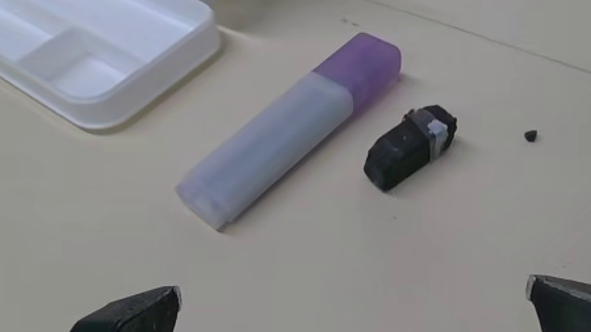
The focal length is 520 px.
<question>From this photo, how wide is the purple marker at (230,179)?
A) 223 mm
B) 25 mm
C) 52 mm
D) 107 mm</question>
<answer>B)</answer>
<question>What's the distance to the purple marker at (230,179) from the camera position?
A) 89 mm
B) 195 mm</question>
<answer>B)</answer>
